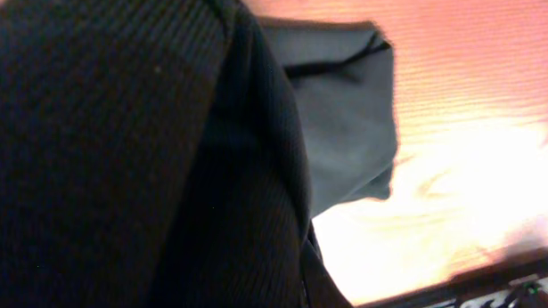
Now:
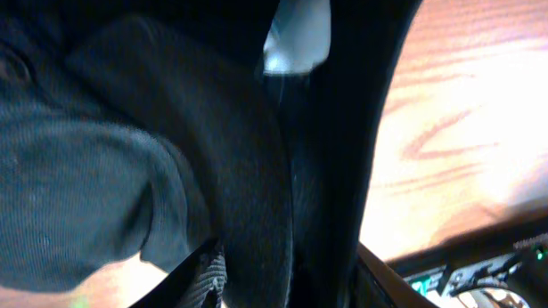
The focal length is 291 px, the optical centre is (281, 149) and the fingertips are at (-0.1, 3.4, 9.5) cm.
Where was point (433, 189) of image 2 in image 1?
[440, 224]
